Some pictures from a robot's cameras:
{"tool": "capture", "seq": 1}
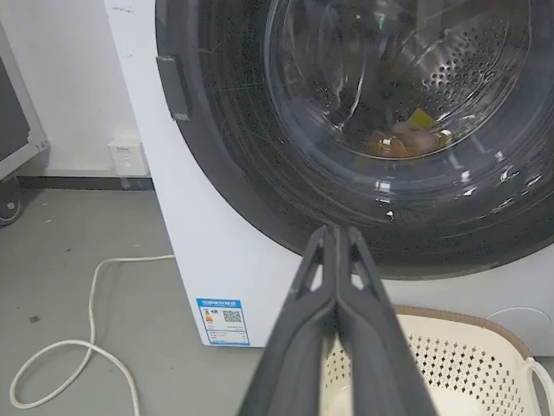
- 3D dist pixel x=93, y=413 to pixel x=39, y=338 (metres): 0.230
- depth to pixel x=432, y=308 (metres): 0.546
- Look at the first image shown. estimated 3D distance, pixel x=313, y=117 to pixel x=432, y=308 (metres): 0.325
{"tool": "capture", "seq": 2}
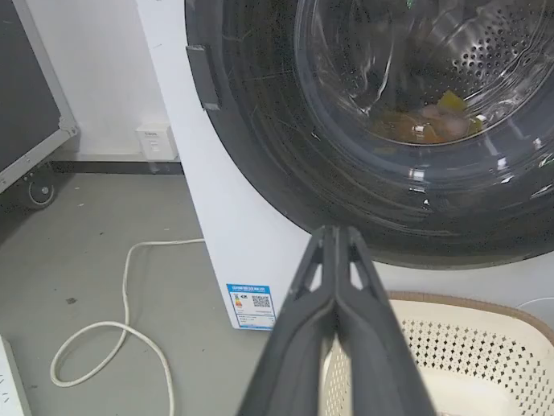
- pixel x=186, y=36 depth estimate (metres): 0.386
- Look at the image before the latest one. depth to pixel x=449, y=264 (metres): 0.445
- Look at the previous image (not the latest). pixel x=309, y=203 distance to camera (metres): 0.458
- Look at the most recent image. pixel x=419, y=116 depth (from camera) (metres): 0.436
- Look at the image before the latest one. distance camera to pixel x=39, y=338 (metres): 0.791
